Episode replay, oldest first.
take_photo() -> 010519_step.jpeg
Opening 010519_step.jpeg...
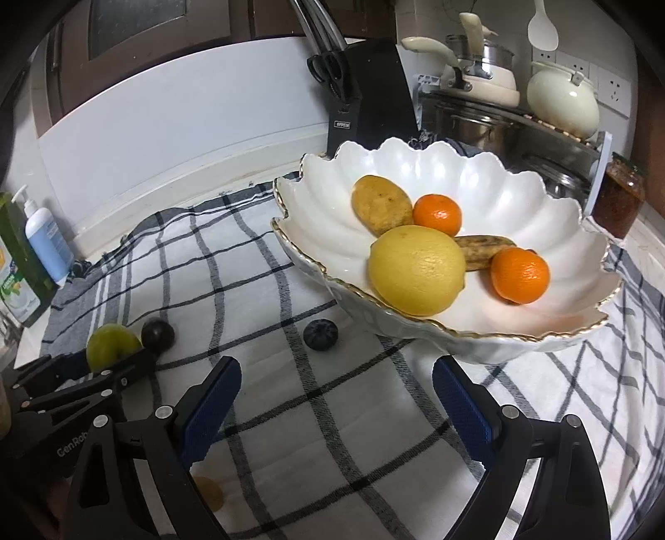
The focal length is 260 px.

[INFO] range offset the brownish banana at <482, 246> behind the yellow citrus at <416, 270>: 4cm.
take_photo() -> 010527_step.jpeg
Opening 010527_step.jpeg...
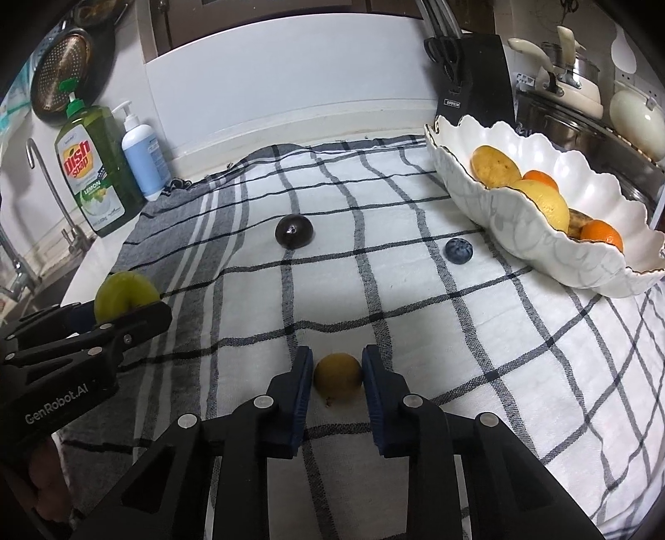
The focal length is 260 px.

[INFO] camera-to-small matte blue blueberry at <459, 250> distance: 17cm.
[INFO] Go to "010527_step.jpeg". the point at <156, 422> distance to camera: 11cm.
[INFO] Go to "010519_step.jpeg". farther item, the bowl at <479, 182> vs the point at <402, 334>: The bowl at <479, 182>.
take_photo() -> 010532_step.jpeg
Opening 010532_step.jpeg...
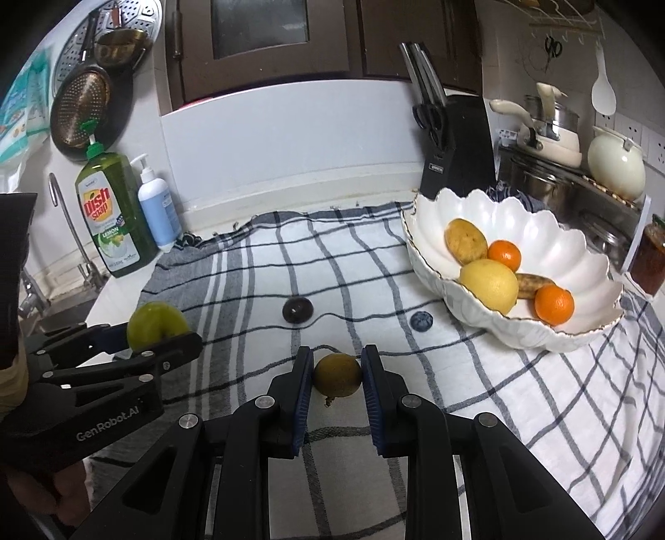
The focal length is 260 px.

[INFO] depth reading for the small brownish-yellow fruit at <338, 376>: 11cm.
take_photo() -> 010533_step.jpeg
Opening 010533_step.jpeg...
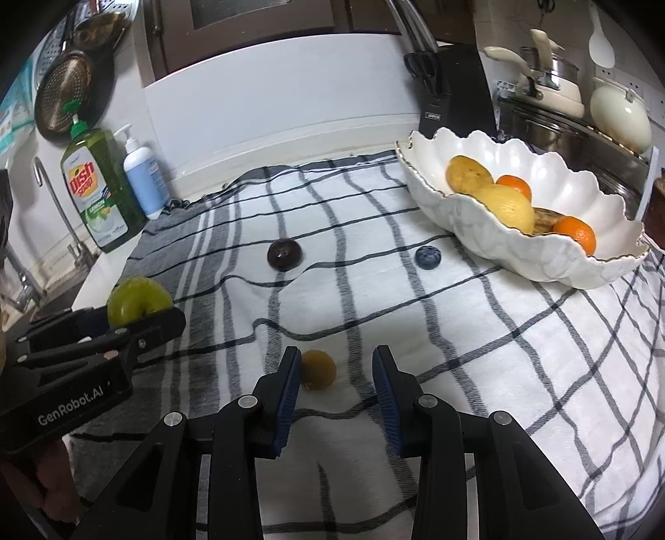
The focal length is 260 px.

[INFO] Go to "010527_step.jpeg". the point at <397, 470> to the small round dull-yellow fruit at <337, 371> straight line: 6cm.
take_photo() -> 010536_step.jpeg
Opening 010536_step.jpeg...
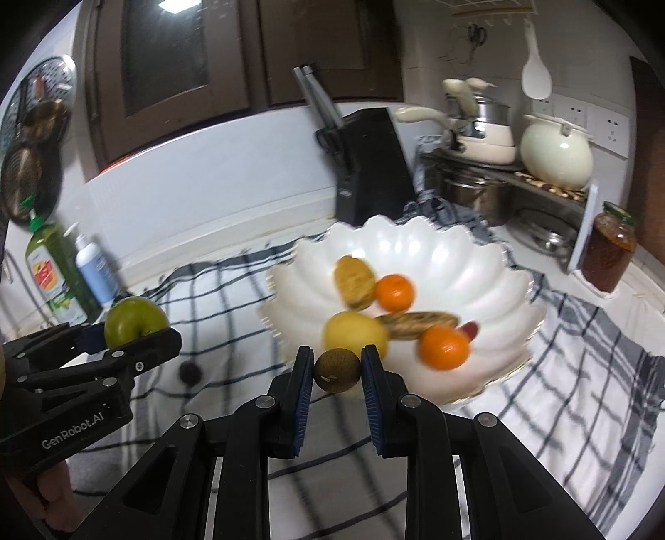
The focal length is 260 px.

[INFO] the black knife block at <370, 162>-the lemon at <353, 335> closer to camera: The lemon.
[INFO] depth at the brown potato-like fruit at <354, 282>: 30cm.
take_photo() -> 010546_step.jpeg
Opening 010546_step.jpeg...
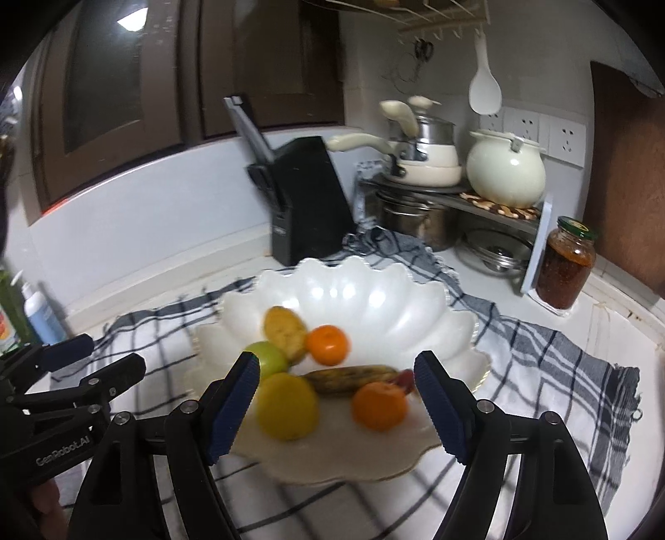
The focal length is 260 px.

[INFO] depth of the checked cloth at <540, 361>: 25cm.
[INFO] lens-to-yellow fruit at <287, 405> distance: 18cm.
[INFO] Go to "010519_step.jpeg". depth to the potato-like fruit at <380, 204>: 21cm.
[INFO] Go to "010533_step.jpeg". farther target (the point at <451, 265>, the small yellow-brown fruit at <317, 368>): The point at <451, 265>.
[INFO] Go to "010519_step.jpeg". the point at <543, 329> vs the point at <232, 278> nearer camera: The point at <543, 329>.
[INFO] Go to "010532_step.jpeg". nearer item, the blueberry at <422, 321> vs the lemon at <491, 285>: The lemon.
